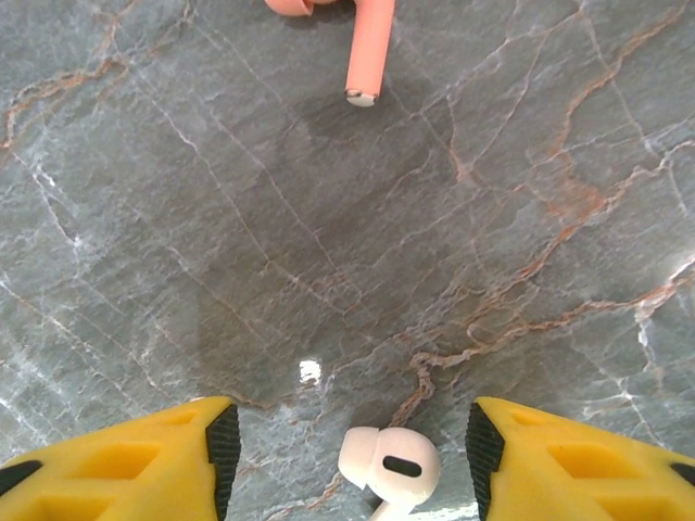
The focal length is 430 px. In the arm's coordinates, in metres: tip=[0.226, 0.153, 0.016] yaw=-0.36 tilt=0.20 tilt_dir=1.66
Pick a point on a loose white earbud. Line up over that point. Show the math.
Loose white earbud: pixel (388, 468)
Where the gripper would land: (355, 403)
Offset right in the picture ≈ 0.008 m
Offset up in the picture ≈ -0.009 m
Picture right, in the arm's axes = (cos(yaw), sin(yaw)) = (cos(-0.36), sin(-0.36)) = (0.936, -0.352)
Picture up, in the arm's axes = (-sin(yaw), cos(yaw)) = (0.352, 0.936)
Move = offset right × picture right + offset up × picture up = 0.008 × (0.936, -0.352) + (-0.009) × (0.352, 0.936) = (0.004, -0.011) m
New position = tip + move = (0.226, 0.153) + (0.004, -0.011) = (0.230, 0.142) m
Distance to move = √(0.004² + (-0.011)²) = 0.012 m
Already lined up (within 0.02 m)? 0.012 < 0.02, so yes
